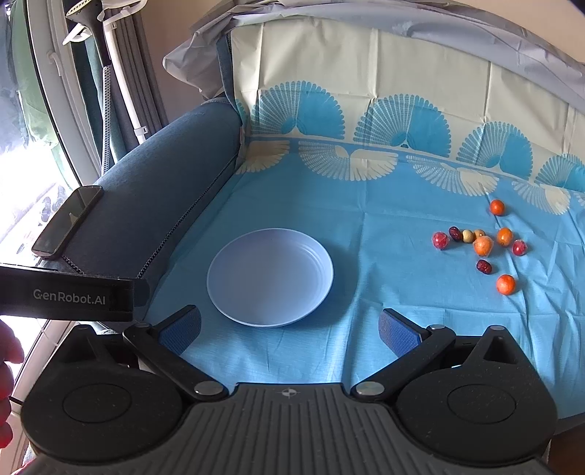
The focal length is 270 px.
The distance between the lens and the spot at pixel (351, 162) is 66.5 cm.
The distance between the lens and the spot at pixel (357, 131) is 66.4 cm.
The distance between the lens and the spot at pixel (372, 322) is 36.2 cm.
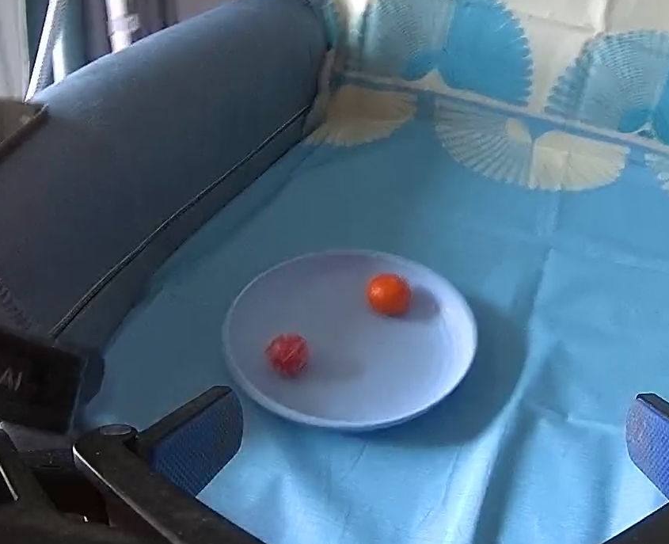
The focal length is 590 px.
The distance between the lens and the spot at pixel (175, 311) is 48.7 cm.
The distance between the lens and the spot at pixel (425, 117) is 77.5 cm.
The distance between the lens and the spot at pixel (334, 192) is 65.0 cm.
